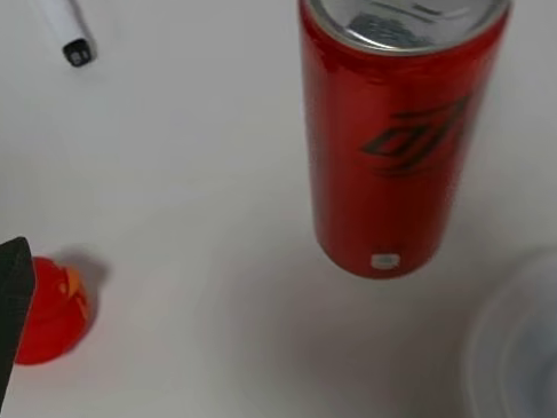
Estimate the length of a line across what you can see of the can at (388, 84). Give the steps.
True size ~ 5.1 cm
Endpoints: (303, 84), (485, 84)
Apparent size = 485 - 303 = 182 px
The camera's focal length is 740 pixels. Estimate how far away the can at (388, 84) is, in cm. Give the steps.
Distance = focal length * true size / apparent size = 740 * 5.1 / 182 = 20.7 cm
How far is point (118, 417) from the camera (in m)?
0.304
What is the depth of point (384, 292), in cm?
31.8
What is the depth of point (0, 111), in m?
0.368
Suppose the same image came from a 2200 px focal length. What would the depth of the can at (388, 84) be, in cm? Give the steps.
Distance = focal length * true size / apparent size = 2200 * 5.1 / 182 = 61.6 cm
